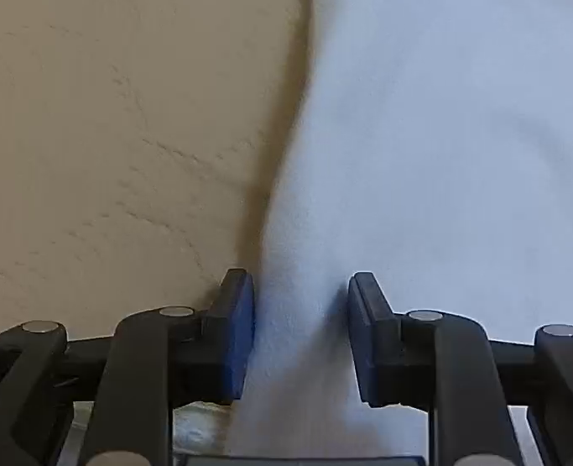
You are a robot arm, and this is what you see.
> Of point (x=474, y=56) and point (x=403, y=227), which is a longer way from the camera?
Point (x=474, y=56).
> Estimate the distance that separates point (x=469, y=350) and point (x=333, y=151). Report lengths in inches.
Approximately 4.0 inches.
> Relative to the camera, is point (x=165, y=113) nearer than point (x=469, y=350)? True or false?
False.
